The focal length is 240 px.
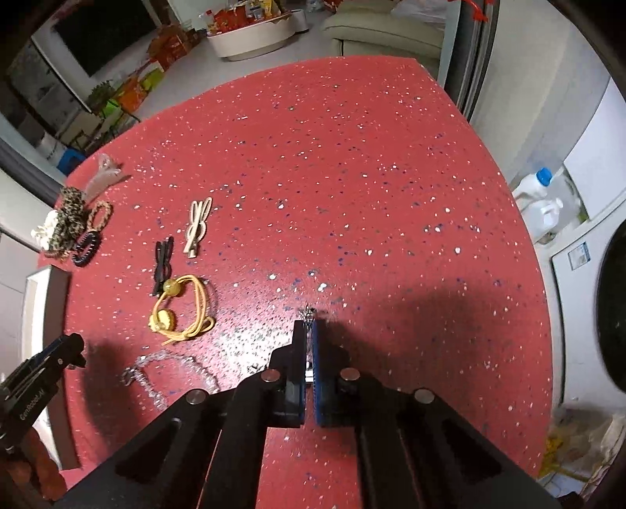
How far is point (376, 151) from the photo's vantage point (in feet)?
0.592

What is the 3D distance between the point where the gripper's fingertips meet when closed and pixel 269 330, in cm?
3.1

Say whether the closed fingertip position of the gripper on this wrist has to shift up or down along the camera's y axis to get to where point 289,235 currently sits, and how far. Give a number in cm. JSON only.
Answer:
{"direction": "up", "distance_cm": 5.8}

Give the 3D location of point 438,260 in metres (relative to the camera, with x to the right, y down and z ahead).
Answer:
(0.087, -0.005, 0.143)

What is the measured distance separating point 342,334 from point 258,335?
0.174 ft

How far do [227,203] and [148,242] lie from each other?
0.295ft

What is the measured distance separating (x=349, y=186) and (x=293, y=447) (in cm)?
18.6

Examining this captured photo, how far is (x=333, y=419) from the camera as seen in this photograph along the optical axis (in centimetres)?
6.7

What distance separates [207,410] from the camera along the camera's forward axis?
6.3 centimetres

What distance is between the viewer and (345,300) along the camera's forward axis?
5.75 inches

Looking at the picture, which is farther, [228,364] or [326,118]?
[326,118]

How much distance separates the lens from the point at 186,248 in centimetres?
17.1

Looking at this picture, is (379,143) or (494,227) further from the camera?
(379,143)

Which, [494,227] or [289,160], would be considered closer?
[494,227]

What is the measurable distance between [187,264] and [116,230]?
13.5 cm

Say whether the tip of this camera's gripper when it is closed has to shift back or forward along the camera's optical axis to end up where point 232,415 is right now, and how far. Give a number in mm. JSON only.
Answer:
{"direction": "back", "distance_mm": 71}

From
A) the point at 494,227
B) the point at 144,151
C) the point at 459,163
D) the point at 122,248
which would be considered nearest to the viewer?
the point at 494,227

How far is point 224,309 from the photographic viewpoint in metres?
0.157

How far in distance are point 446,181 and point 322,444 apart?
210 millimetres

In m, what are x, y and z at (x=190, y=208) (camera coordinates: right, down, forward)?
(-0.104, -0.052, 0.194)

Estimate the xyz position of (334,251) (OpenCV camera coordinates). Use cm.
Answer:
(1.8, -1.0, 15.8)

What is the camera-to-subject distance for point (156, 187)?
0.216 meters

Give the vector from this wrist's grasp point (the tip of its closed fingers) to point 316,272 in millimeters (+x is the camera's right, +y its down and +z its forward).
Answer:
(5, -33, 26)

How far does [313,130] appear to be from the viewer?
200mm

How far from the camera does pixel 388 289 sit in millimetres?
143

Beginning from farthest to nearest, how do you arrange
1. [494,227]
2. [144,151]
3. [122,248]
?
[144,151], [122,248], [494,227]

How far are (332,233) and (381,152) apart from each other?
0.287ft
